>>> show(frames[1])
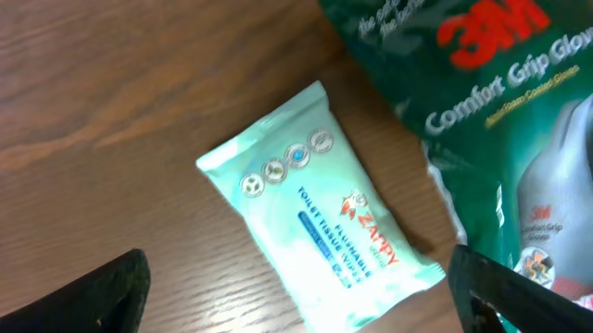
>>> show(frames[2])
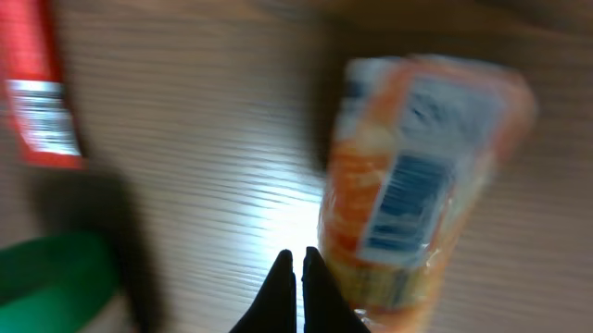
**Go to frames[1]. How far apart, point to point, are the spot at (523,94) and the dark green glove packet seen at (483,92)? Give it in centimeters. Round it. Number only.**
2

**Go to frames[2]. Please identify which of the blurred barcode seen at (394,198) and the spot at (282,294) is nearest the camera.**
spot at (282,294)

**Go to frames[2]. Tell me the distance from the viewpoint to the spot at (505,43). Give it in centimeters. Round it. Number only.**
10

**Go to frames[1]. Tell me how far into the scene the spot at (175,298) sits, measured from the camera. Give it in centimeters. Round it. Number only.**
20

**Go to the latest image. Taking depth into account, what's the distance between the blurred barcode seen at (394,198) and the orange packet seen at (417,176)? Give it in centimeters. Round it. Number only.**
1

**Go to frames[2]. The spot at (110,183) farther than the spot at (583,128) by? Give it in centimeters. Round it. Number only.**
4

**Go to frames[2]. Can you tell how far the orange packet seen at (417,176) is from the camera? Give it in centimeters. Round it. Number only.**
9

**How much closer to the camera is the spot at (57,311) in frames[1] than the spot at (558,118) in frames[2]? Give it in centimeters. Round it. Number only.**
4

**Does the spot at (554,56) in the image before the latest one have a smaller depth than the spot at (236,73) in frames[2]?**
nope

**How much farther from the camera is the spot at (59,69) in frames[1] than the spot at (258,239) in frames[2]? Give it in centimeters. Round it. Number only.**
6

